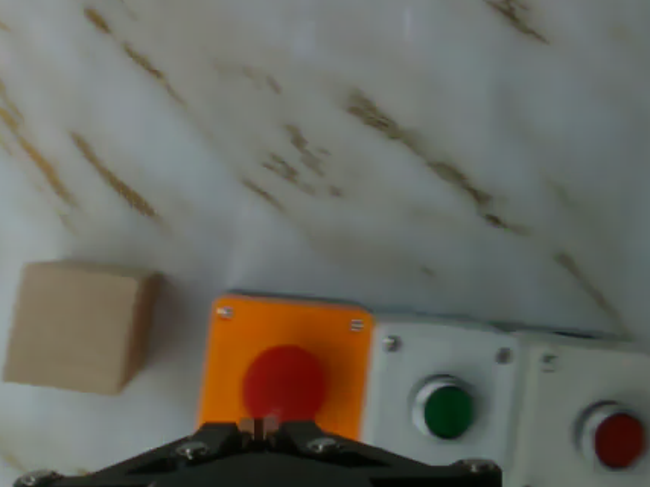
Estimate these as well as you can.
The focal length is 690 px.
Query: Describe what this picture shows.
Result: A view from above of a marble-look surface with a light brown block, an orange box with a large red button, and two pale boxes with a green and a red button, with a dark gripper at the bottom edge.
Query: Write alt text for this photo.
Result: A robot gripper hovers over push-button boxes beside a plain block on a marble-patterned surface.
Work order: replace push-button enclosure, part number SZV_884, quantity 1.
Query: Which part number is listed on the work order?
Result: SZV_884
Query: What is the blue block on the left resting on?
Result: The block is tan, not blue; it rests on a marble-patterned surface.
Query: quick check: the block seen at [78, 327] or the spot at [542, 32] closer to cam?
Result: block seen at [78, 327]
